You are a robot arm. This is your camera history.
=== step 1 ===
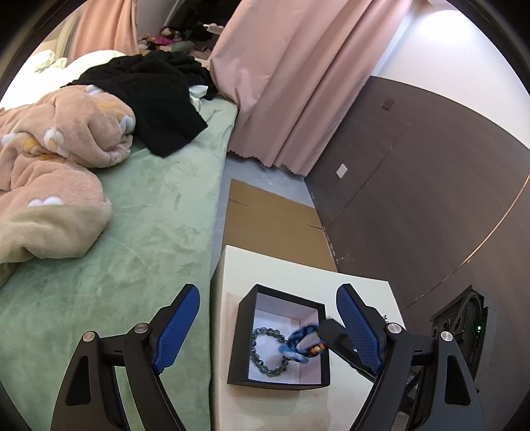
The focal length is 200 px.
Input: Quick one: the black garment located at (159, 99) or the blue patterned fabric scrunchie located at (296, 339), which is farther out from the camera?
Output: black garment
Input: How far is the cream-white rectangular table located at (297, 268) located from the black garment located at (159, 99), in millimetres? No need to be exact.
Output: 561
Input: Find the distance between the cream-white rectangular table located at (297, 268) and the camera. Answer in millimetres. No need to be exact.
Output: 371
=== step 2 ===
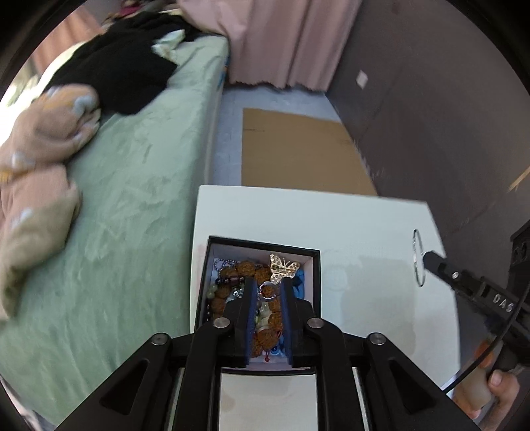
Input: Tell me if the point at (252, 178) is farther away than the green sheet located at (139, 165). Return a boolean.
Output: true
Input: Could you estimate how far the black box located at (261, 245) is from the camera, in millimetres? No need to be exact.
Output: 181
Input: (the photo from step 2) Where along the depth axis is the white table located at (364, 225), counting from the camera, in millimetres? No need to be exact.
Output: 282
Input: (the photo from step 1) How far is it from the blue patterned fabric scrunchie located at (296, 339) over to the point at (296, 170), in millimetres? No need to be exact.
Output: 1640
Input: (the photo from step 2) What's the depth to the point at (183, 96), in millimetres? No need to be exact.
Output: 373
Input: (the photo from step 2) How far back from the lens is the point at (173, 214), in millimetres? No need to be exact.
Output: 243
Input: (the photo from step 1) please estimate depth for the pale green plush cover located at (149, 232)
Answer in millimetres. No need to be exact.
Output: 274
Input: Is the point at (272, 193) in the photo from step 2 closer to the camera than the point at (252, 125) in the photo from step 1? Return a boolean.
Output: true
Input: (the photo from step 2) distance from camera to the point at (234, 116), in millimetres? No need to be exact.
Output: 1034
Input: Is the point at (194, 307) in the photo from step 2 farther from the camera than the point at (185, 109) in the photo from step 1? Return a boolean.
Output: false
